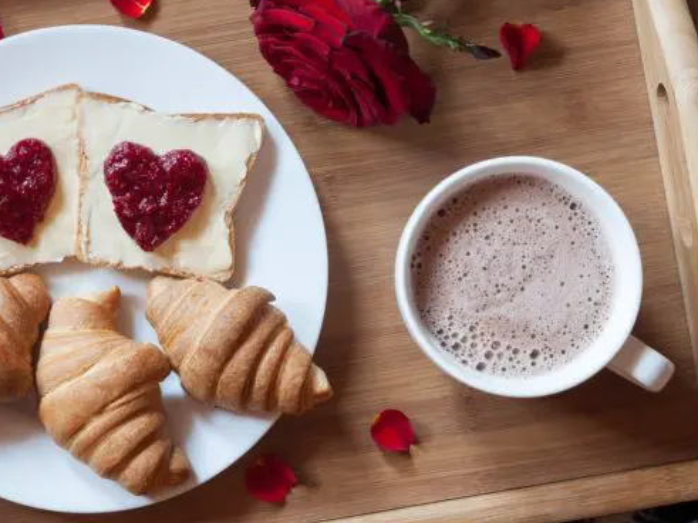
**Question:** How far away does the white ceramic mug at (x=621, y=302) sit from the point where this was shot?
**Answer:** ~82.7cm.

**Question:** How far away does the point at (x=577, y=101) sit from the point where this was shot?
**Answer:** ~86.6cm.

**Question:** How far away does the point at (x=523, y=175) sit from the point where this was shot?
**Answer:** ~83.1cm.

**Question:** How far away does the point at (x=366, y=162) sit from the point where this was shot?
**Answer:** ~86.6cm.

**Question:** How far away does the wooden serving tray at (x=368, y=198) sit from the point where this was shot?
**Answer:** ~86.7cm.

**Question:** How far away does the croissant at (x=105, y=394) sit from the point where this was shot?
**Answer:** ~82.7cm.

